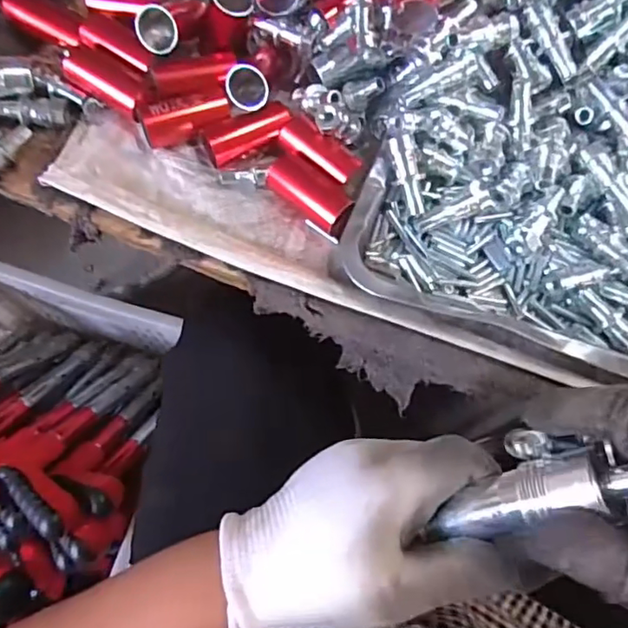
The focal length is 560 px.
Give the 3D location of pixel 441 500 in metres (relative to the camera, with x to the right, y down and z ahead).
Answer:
(0.056, 0.082, 0.248)

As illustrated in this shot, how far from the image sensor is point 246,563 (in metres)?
0.246

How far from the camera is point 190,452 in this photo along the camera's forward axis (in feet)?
1.542

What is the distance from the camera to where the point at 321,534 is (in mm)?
240

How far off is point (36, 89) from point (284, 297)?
238 mm

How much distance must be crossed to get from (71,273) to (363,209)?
784 mm

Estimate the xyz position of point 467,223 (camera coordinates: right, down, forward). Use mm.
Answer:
(105, -62, 385)

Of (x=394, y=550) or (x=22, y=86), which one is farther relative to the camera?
(x=22, y=86)

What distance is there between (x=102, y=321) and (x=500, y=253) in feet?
1.897

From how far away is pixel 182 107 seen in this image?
389 millimetres

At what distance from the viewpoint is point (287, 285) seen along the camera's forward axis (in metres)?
0.371

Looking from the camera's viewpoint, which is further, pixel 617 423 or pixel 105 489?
pixel 105 489

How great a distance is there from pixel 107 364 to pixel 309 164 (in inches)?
23.79

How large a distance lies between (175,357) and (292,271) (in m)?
0.172

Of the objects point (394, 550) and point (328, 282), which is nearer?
point (394, 550)

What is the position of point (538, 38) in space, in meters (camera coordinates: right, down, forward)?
(0.147, -0.181, 0.370)

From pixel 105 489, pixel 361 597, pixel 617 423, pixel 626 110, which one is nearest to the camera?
pixel 617 423

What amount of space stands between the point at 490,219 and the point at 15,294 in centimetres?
67.9

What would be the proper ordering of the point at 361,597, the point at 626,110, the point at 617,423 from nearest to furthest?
the point at 617,423, the point at 361,597, the point at 626,110

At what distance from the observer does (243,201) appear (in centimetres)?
39.9

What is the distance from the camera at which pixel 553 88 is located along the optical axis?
38.0 cm

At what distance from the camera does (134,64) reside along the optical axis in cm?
40.3

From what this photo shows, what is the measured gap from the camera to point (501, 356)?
0.363 m
